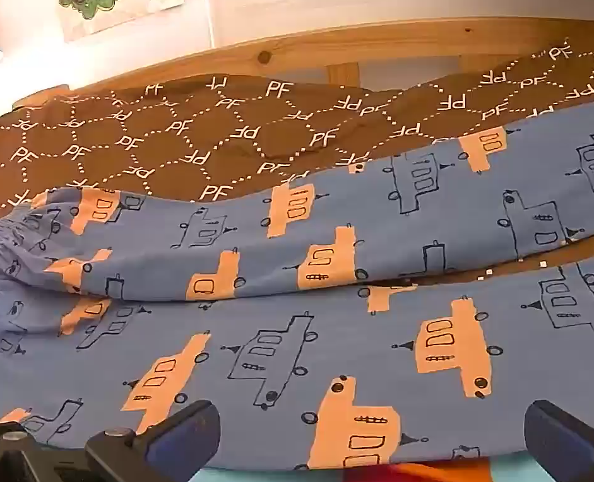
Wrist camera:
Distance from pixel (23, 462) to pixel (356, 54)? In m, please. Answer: about 0.626 meters
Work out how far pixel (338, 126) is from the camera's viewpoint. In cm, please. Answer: about 53.8 centimeters
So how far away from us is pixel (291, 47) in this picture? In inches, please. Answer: about 24.5 inches
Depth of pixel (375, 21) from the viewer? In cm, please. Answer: about 63.8 centimeters
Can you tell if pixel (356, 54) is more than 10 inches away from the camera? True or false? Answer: true
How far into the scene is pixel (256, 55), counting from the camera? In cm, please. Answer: about 63.6 centimeters
